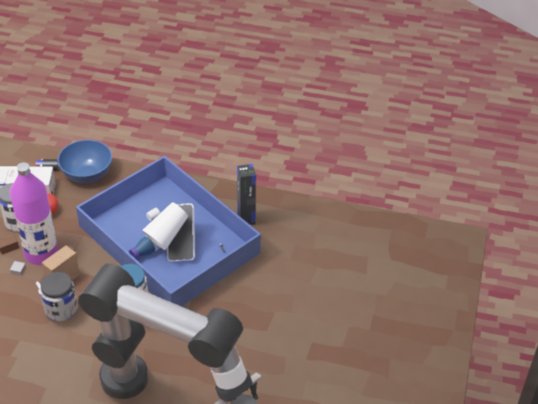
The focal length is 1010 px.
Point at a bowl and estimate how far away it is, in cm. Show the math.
Pixel: (85, 161)
Edges: (58, 161), (111, 161)
Apparent size = 111 − 58 = 53 px
Real size ≈ 14.8 cm
Distance = focal length × real size / apparent size = 1010 × 14.8 / 53 = 282.0 cm
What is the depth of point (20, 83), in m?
4.507
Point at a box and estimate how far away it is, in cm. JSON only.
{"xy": [246, 193], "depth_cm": 266.5}
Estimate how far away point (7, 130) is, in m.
4.285
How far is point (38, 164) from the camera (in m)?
2.870
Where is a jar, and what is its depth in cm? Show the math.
Pixel: (58, 296)
Edges: (54, 272), (63, 320)
Apparent size = √((63 − 54)² + (320 − 272)²) = 49 px
Real size ≈ 12.1 cm
Distance = focal length × real size / apparent size = 1010 × 12.1 / 49 = 249.4 cm
